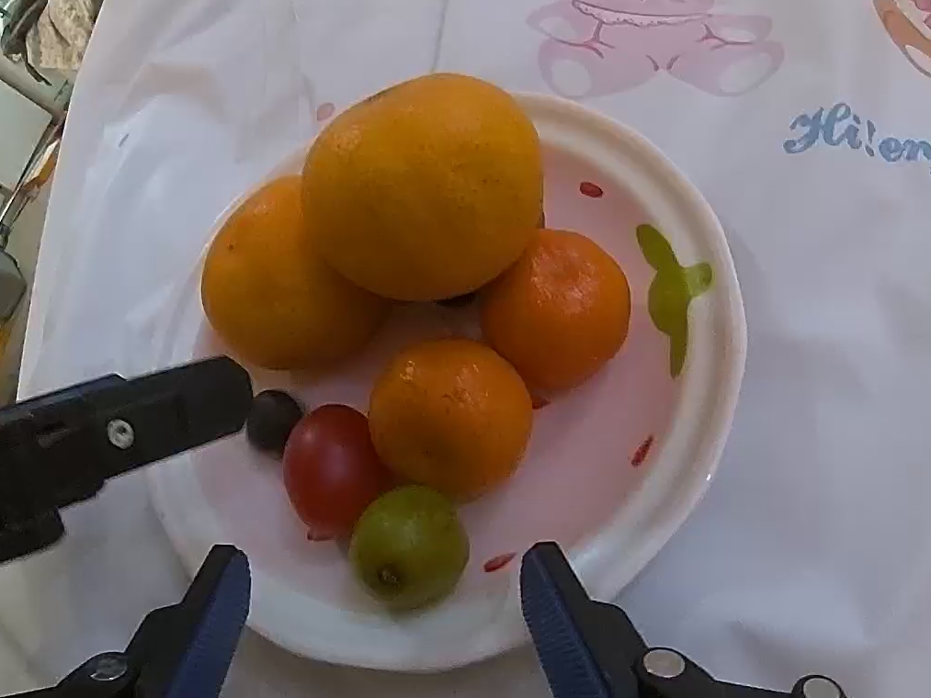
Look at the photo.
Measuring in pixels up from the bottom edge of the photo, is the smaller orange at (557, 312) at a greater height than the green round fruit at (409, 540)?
yes

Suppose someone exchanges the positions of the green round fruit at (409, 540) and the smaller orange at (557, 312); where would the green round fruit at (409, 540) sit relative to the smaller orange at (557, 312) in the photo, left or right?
right

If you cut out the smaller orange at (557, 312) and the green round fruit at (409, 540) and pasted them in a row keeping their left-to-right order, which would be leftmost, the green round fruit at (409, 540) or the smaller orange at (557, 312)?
the green round fruit

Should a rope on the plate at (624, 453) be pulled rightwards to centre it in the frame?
no

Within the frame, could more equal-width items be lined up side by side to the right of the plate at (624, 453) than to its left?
no

